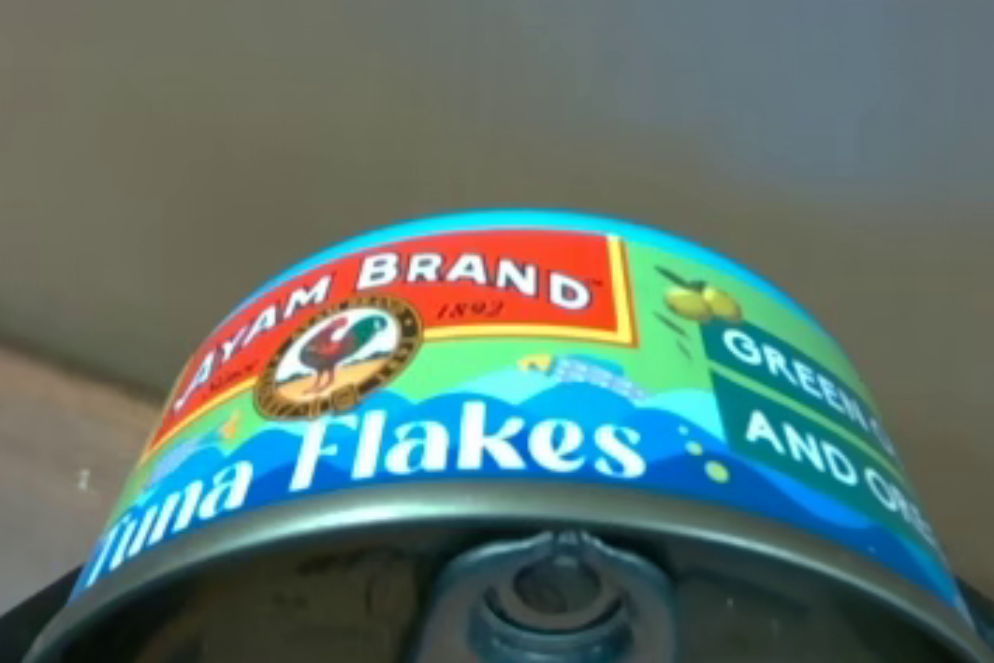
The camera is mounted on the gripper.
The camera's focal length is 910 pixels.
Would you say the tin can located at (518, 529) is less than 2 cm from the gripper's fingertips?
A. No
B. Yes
A
